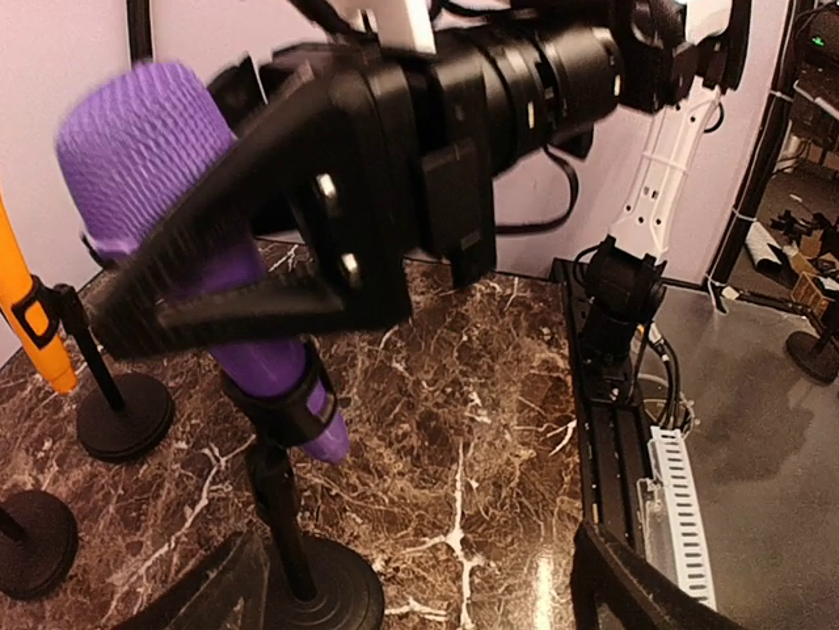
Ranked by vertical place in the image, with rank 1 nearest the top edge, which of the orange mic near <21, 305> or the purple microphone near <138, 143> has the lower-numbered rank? the purple microphone
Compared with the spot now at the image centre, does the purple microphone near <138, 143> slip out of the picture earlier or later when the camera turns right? earlier
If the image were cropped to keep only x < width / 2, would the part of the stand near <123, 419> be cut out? no
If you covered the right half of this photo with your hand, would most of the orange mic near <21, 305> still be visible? yes
